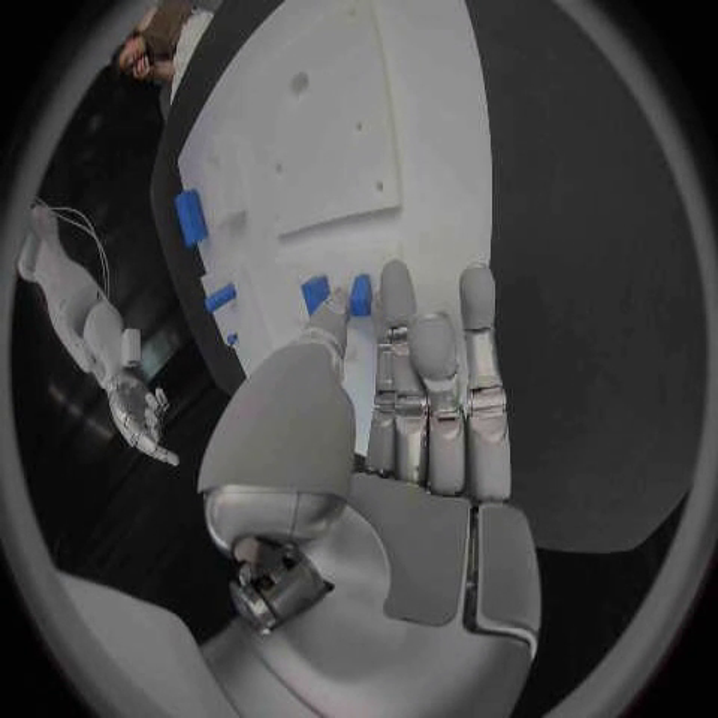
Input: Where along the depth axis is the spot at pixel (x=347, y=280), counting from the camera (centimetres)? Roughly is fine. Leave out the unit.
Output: 14
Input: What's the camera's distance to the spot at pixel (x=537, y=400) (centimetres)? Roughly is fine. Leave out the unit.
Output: 12
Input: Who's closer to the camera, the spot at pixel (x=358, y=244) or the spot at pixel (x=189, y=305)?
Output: spot at pixel (x=358, y=244)
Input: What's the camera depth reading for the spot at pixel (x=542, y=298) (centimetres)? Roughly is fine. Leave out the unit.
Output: 9
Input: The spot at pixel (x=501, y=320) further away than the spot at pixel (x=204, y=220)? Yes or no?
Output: No
